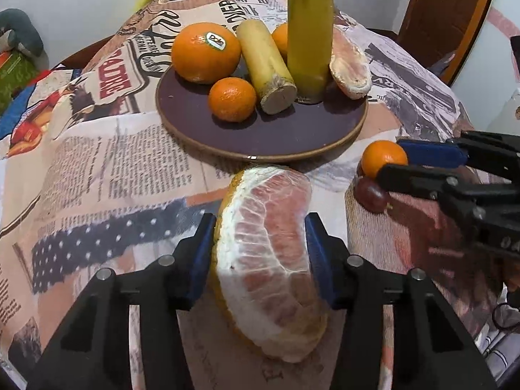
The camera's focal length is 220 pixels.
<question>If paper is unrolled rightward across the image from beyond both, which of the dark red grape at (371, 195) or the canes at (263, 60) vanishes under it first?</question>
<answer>the canes</answer>
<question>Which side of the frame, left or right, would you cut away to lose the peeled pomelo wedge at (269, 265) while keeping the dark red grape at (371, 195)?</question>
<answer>left</answer>
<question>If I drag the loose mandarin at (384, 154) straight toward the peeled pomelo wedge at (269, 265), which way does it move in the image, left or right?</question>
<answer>left</answer>
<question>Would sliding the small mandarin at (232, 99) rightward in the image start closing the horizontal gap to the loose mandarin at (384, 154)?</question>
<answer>yes</answer>
